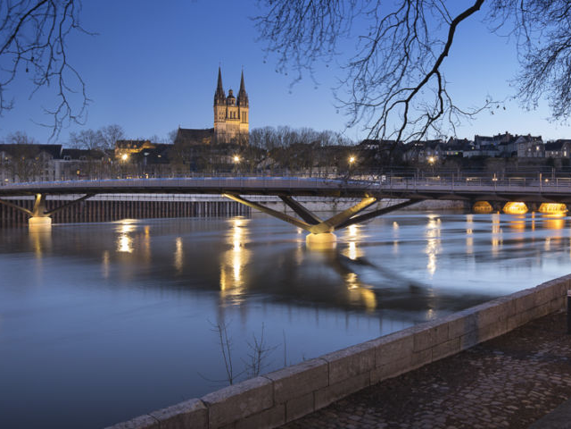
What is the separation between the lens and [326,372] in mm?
6336

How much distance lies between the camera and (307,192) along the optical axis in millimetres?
35423

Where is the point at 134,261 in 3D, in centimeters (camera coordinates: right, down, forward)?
(-713, 222, 3174)

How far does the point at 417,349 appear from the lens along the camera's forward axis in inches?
301

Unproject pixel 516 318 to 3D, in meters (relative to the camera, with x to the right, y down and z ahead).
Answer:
(3.49, 1.57, 9.87)

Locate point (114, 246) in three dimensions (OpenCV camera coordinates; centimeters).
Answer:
(-1029, 191, 4057)

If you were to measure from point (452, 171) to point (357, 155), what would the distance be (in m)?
27.2

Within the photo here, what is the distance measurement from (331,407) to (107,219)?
74.1 meters

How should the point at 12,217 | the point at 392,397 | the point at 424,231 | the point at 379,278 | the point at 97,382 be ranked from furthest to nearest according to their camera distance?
the point at 12,217 → the point at 424,231 → the point at 379,278 → the point at 97,382 → the point at 392,397

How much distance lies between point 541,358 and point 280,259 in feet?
76.6

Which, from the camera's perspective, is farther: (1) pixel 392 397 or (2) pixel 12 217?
(2) pixel 12 217

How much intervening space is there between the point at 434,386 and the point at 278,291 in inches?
566

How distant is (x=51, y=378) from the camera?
11790 millimetres

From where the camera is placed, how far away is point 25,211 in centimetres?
5848

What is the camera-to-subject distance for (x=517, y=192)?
28083mm

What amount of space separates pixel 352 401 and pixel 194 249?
3140cm

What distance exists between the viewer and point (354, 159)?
680cm

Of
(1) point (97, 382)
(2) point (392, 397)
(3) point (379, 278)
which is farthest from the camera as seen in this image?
(3) point (379, 278)

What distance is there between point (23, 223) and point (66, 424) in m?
64.5

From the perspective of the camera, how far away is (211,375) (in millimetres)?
11555

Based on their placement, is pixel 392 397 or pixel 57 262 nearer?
pixel 392 397

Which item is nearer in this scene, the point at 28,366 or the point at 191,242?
the point at 28,366

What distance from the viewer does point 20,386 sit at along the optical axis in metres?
11.3
